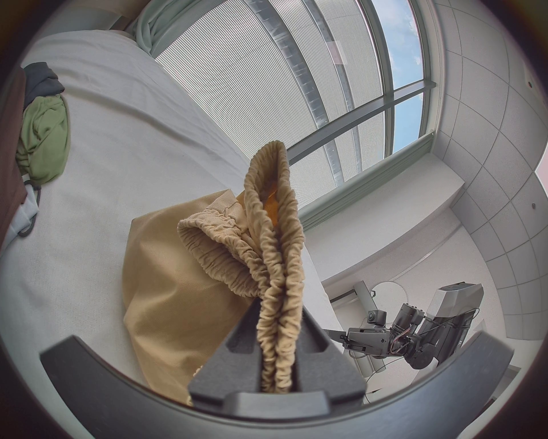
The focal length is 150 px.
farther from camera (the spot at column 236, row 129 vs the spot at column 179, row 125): spot at column 236, row 129
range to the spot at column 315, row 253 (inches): 79.0
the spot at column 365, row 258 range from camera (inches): 66.2
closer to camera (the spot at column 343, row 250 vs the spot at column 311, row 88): spot at column 311, row 88
